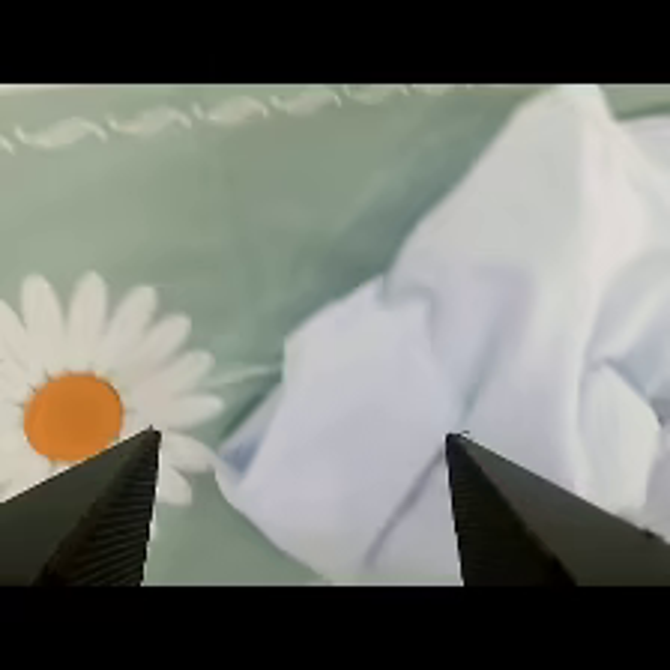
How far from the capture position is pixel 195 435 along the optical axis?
0.31 m

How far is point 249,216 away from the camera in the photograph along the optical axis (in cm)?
31.3

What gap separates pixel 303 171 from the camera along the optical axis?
321mm

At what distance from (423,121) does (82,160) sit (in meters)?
0.16

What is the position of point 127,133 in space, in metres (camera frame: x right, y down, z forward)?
(-0.075, -0.087, 0.291)

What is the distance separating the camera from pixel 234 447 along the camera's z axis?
313 millimetres

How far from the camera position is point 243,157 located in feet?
1.02

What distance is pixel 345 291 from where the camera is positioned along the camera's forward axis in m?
0.33

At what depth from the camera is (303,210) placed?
1.058 ft

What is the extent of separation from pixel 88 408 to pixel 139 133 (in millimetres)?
114

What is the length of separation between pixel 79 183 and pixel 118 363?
7.3 cm

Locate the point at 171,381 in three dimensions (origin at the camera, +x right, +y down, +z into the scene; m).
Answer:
(-0.059, 0.015, 0.304)

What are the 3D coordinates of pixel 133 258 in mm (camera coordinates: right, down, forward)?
(-73, -36, 295)

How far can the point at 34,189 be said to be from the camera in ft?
0.92

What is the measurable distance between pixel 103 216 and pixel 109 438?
9.0 cm

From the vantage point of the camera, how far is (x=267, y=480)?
31.2 centimetres

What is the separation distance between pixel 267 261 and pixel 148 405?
0.08 m

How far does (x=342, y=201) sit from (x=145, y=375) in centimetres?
11.8
